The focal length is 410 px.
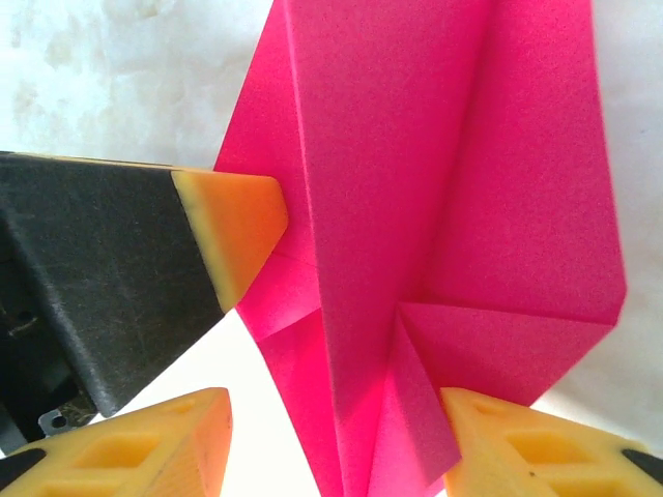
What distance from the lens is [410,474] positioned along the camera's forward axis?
96 millimetres

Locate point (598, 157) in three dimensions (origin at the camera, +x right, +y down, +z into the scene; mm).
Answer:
(58, -21, 87)

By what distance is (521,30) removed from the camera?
0.090m

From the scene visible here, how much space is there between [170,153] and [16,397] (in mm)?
103

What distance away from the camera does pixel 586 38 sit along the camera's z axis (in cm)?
8.5

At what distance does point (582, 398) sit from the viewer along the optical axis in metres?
0.097

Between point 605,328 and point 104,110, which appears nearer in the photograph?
point 605,328

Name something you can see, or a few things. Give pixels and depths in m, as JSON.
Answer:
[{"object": "layered paper", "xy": [435, 207], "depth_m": 0.100}]

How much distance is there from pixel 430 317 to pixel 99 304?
0.228ft

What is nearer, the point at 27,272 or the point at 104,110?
the point at 27,272

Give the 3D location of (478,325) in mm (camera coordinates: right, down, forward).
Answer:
(33, 17, 93)

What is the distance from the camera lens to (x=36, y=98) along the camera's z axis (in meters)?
0.201

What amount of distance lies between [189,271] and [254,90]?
67 millimetres

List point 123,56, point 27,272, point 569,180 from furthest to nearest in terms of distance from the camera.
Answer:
1. point 123,56
2. point 569,180
3. point 27,272

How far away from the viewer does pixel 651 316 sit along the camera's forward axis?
0.088 meters

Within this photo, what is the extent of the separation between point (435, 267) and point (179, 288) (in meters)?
0.062

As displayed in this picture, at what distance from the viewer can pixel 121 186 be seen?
0.243ft

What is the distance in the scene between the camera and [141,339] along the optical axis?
0.263 feet
